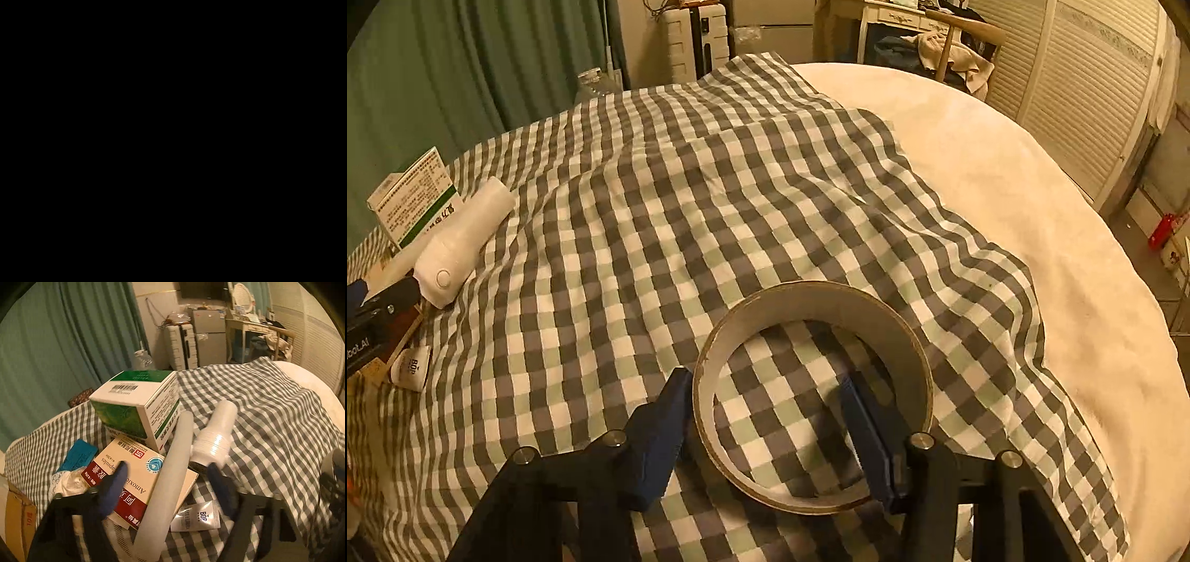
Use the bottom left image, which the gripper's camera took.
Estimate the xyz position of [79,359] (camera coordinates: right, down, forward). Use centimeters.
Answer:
(-114.6, -91.9, 128.2)

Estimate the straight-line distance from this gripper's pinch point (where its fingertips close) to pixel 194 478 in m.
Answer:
0.033

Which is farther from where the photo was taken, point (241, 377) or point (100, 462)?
point (241, 377)

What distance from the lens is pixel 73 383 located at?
3.869 ft

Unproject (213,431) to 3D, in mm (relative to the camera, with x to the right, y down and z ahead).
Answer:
(50, 2, 137)

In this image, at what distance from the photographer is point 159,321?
1243mm

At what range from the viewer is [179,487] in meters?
0.101

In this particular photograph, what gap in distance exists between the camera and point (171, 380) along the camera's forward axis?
0.458 feet

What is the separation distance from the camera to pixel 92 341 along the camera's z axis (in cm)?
125.0

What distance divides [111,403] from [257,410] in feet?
0.663

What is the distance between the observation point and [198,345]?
3.947 ft

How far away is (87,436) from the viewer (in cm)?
21.1

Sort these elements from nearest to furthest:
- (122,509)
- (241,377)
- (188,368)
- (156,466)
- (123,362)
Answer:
(122,509) → (156,466) → (241,377) → (188,368) → (123,362)

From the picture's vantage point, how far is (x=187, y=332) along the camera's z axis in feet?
3.532

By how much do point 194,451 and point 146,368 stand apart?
124.7 centimetres

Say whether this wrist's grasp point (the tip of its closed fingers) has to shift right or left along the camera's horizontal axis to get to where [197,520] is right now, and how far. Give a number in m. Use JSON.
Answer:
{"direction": "right", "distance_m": 0.031}

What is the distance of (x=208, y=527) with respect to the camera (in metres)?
0.101

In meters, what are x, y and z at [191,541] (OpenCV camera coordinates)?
(0.025, 0.113, 0.097)

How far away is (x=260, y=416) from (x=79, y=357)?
194.4 cm

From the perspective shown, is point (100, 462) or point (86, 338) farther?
point (86, 338)

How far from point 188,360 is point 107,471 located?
1.479 metres

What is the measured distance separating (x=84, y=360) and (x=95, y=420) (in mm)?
1756

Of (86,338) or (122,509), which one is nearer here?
(122,509)

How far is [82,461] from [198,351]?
4.909 feet

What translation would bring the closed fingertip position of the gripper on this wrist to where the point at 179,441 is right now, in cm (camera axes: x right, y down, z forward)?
(1.2, -2.2, 0.4)

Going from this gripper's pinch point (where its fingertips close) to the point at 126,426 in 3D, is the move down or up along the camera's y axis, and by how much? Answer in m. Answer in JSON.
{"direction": "up", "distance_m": 0.038}

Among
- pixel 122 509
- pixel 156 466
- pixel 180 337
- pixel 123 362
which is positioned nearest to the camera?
pixel 122 509
